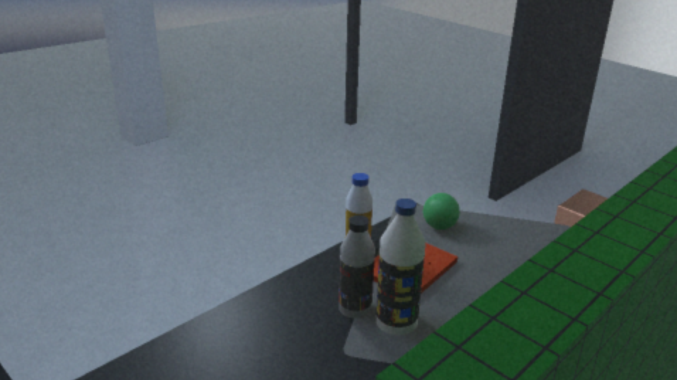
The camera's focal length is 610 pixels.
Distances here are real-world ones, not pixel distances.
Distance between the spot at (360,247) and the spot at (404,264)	7.8 cm
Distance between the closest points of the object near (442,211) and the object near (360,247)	24.6 cm
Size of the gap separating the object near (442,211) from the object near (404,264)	23.6 cm
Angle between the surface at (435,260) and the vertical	90°
